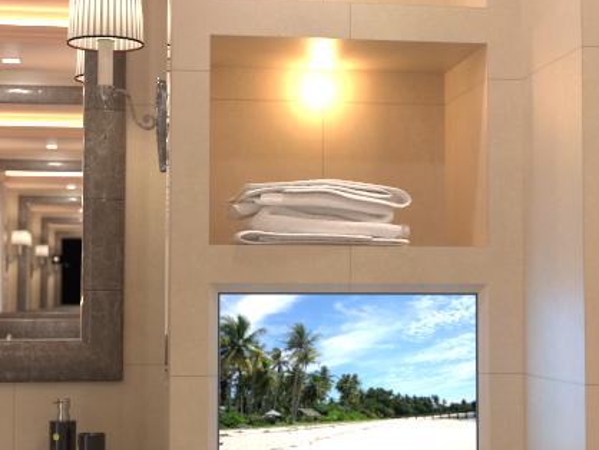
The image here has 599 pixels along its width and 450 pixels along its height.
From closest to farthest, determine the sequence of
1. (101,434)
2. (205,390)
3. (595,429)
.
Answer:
(595,429) → (205,390) → (101,434)

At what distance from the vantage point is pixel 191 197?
8.73 ft

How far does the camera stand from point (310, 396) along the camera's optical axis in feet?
8.83

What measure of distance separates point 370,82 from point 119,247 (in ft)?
2.40

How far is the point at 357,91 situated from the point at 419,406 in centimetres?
82

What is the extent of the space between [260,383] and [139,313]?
553 millimetres

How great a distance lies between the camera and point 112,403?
10.2 ft

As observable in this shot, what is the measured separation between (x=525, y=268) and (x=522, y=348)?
17 centimetres

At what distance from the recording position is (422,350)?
8.96ft

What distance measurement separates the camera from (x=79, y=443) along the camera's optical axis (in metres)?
2.89

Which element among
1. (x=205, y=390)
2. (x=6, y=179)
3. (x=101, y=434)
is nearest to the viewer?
(x=205, y=390)

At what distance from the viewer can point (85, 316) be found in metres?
3.07

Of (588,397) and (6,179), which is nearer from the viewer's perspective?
(588,397)

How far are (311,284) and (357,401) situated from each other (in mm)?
270

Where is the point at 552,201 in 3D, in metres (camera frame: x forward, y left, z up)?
(2.56, -0.51, 0.05)

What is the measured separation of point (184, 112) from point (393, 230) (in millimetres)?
512

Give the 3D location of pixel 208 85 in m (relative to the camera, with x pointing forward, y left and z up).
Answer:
(2.68, 0.19, 0.29)

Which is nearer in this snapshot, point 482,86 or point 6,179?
point 482,86

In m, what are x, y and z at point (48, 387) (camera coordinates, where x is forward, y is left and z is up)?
(3.08, 0.61, -0.39)

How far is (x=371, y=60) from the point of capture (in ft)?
9.76

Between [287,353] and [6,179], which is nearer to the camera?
[287,353]

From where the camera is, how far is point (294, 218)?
2.70 metres

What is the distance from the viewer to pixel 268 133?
3071 mm
